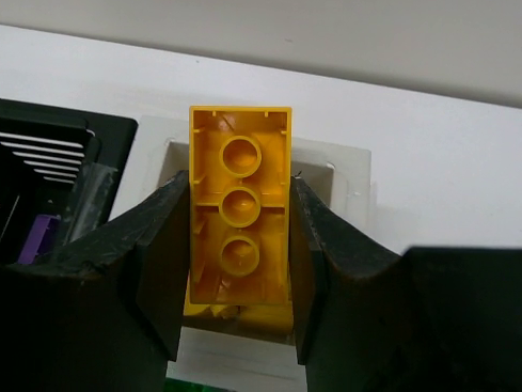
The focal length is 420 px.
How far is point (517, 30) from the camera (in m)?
0.280
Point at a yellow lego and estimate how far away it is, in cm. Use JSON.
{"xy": [239, 165], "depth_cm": 13.9}
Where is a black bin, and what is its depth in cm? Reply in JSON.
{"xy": [12, 173], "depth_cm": 25.1}
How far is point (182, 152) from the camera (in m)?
0.194
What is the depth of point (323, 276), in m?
0.068
